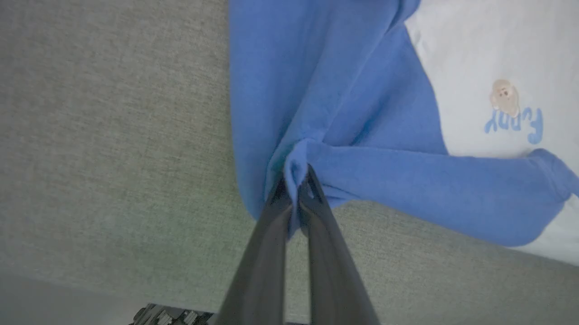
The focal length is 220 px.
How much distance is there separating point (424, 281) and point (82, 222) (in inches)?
8.95

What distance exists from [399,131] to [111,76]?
169 mm

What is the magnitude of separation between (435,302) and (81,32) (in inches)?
11.41

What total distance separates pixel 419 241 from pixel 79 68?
23.3cm

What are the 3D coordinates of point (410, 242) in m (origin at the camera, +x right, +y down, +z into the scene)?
(0.087, 0.063, 0.155)

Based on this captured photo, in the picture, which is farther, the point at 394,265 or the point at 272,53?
the point at 394,265

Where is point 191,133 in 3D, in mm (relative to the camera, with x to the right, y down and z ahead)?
(-54, -12, 125)

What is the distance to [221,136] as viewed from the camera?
0.414ft

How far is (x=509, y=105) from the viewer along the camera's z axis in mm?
155

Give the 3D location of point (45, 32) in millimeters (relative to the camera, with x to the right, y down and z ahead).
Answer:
(-125, -63, 107)

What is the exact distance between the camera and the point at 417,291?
0.161 meters

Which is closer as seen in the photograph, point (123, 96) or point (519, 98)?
point (123, 96)

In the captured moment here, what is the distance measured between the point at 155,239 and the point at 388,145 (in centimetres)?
15.2

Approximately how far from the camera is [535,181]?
149 mm

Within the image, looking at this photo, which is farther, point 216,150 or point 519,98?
point 519,98

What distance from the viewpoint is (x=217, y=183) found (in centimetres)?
13.0

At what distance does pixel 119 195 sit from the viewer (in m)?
0.121

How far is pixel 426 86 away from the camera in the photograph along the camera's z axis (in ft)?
0.472

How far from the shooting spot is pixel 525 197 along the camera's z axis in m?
0.148

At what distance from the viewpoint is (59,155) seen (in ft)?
0.373

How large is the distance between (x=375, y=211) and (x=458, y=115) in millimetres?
88
